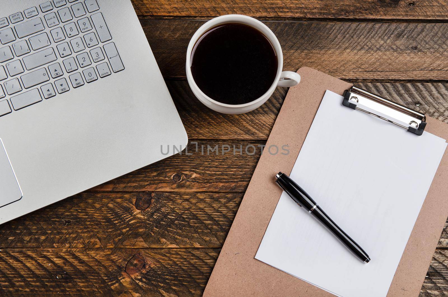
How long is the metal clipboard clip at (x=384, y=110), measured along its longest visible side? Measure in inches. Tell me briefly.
Roughly 4.1 in.
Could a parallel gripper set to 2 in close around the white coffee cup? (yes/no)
no
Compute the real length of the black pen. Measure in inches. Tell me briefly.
around 5.6 in
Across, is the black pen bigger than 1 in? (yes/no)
no
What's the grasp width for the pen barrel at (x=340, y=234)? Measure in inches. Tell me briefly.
roughly 0.4 in
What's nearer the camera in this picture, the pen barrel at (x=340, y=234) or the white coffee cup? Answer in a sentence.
The white coffee cup is nearer the lens.
